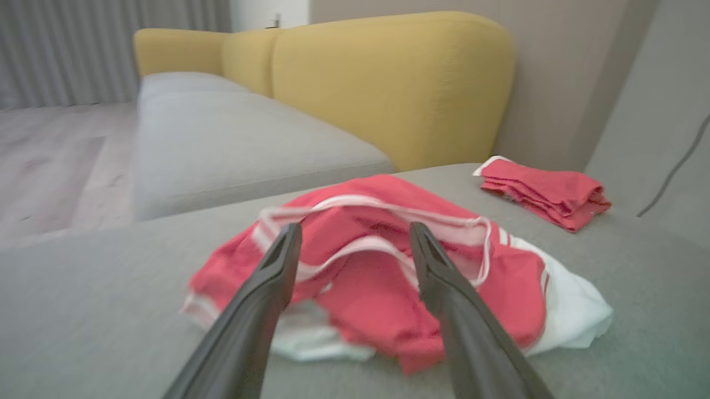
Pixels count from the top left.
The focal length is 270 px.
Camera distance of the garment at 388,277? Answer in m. About 0.168m
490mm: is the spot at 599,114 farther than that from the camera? Yes
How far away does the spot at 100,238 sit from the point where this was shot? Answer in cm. About 26.6cm
